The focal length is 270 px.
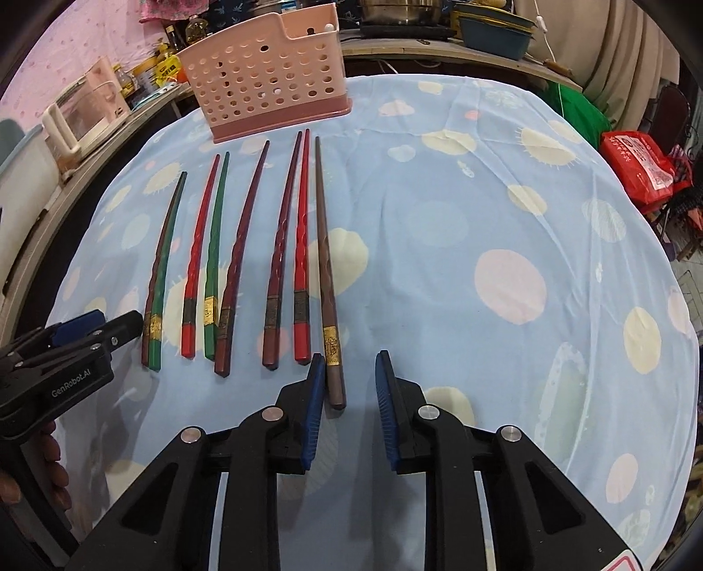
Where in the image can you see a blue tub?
(491, 26)

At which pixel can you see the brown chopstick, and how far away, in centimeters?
(327, 281), 15.0 centimeters

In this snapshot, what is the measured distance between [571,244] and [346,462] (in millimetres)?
190

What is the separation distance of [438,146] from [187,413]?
0.27m

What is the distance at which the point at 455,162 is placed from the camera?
0.623 feet

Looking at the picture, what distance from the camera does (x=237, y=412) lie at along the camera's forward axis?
121 mm

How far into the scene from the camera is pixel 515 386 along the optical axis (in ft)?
0.35

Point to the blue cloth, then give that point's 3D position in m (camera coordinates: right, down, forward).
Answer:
(505, 272), at (0.086, -0.013, 0.138)

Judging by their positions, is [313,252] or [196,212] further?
[196,212]

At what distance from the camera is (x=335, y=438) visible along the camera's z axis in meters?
0.11

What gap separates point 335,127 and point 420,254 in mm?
186

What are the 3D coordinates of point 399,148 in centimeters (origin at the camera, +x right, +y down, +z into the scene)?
(3.9, -12.6, 20.8)

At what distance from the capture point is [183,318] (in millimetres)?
150

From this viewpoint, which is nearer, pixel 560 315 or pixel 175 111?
pixel 560 315

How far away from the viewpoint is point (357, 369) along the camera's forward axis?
0.408ft

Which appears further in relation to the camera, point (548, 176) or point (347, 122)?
point (347, 122)

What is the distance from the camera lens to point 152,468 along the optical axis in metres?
0.04

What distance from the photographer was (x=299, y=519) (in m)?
0.09

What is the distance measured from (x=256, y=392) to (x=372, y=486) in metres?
0.07

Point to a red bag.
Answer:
(636, 162)

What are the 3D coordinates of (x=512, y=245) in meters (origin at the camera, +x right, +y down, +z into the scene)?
(0.098, -0.031, 0.146)
